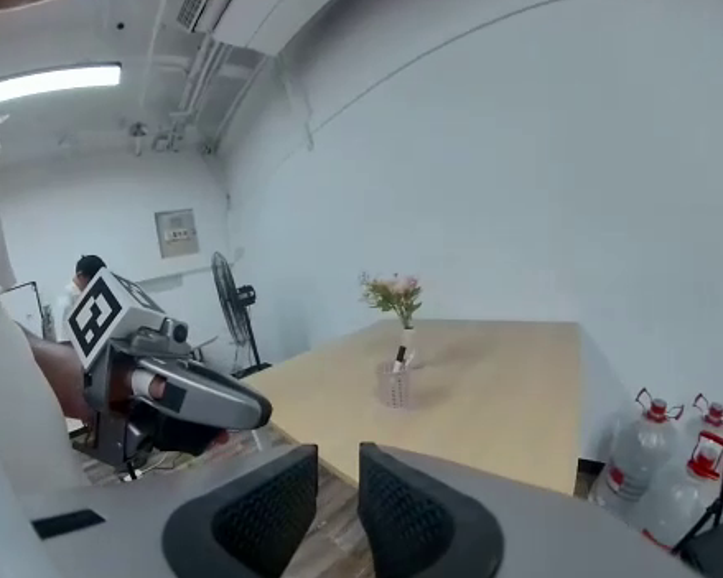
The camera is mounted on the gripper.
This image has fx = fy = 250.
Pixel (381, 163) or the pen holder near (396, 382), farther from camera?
Pixel (381, 163).
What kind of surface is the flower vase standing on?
A light wooden table
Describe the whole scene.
A light wooden table stands against a white wall, with a small vase of flowers and a mesh-like holder with a dark-topped item in it. Large clear bottles with red caps sit on the right, while a black fan and a person in a dark cap are on the left. A gripper with dark fingers is in the foreground, and another handheld device with a black and white marker is at the left.
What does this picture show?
It shows a gripper's view of a white-walled room with a wooden table holding flowers and a small holder, along with a fan, large bottles and another marked handheld device.
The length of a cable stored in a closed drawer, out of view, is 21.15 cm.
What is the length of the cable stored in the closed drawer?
The cable is 21.15 cm long.
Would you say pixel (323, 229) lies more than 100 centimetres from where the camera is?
Yes.
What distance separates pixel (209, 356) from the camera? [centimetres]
268 centimetres.
